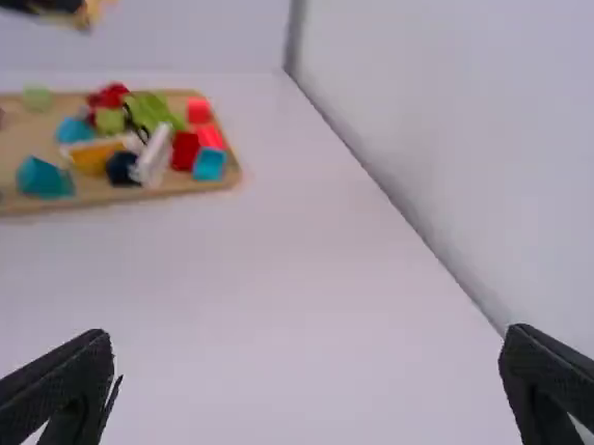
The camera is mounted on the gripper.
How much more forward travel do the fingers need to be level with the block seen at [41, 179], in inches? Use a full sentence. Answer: The forward offset of the block seen at [41, 179] from the gripper's fingertips along the tool axis is 13.0 inches.
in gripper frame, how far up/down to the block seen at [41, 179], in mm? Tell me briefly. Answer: Go 97 millimetres down.
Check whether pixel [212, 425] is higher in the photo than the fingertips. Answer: No.
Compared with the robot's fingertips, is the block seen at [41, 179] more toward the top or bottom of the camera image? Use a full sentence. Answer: The block seen at [41, 179] is nearer the top of the camera image than the robot's fingertips.
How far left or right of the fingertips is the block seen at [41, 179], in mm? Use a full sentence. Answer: The left/right gap between the gripper fingers and the block seen at [41, 179] measures 289 millimetres left.
